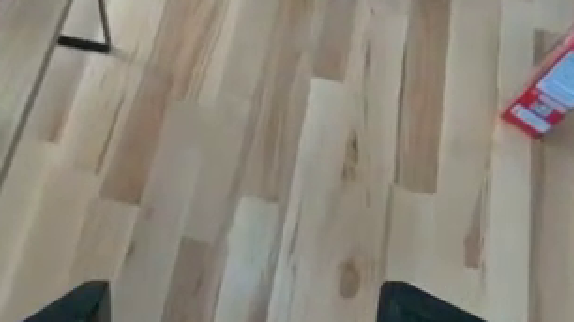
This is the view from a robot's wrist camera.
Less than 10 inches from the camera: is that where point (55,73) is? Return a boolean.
False
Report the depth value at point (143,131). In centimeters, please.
57.6 centimeters from the camera.
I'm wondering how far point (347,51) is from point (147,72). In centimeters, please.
My estimate is 20.7 centimeters.
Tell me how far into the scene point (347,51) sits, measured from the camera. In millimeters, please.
Somewhere near 652 millimeters.
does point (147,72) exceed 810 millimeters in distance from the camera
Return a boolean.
False
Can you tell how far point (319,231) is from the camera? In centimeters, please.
56.0 centimeters from the camera.
